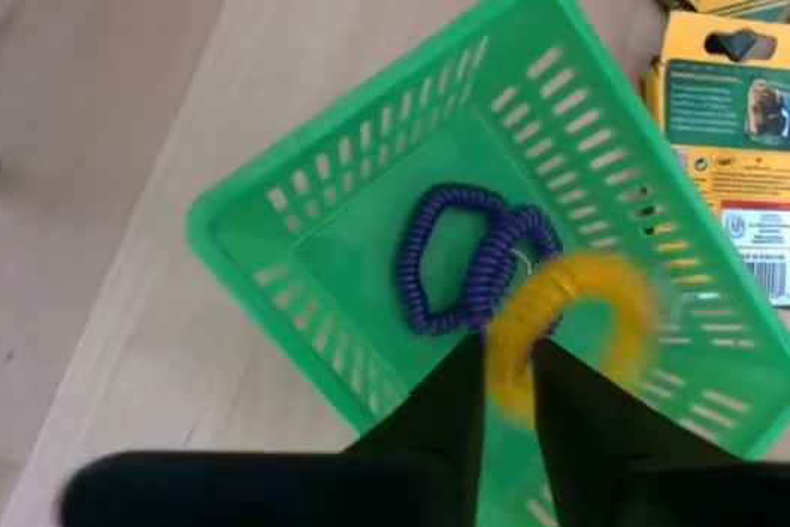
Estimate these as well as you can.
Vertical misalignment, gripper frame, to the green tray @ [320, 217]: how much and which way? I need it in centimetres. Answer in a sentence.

From the hand camera's perspective, the green tray @ [320, 217] is offset from the gripper centerline by 1.7 cm up.

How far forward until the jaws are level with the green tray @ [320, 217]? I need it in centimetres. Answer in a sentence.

Ignoring sideways offset, the green tray @ [320, 217] is ahead of the fingertips along the gripper's pointing direction by 7.0 cm.

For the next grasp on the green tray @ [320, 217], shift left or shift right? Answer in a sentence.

In this image, the green tray @ [320, 217] sits on the gripper's left.

